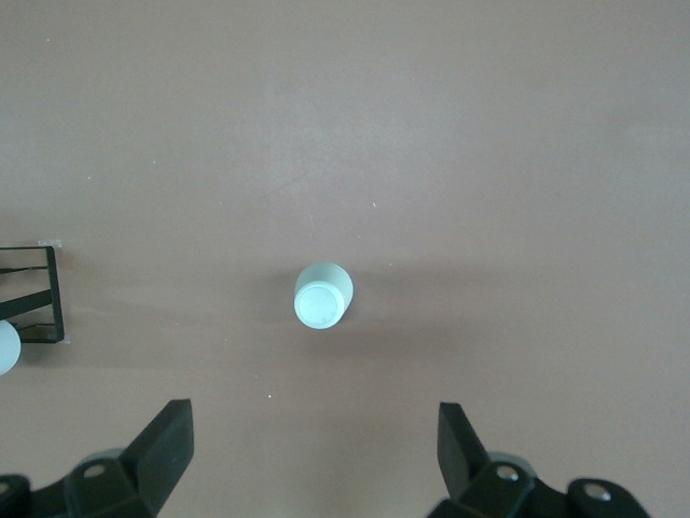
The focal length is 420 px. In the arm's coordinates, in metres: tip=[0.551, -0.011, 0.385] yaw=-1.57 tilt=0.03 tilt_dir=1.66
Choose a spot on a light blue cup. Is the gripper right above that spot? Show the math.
Light blue cup: pixel (325, 288)
Spot straight below the gripper: (344, 273)
Offset right in the image ~ -0.019 m
Offset up in the image ~ -0.007 m
Image right, in the arm's axes = (cos(yaw), sin(yaw)) = (cos(-1.57), sin(-1.57)) = (0.001, -1.000)
Image up, in the arm's axes = (-sin(yaw), cos(yaw)) = (1.000, 0.001)
Move = offset right * image right + offset up * image up = -0.019 * (0.001, -1.000) + (-0.007) * (1.000, 0.001) = (-0.007, 0.019) m
Goal = tip + move = (0.551, -0.011) + (-0.007, 0.019) = (0.544, 0.008) m
Length of the move = sqrt((-0.007)**2 + 0.019**2) = 0.02025 m
Lined up (within 0.02 m)? 0.02025 >= 0.02, so no
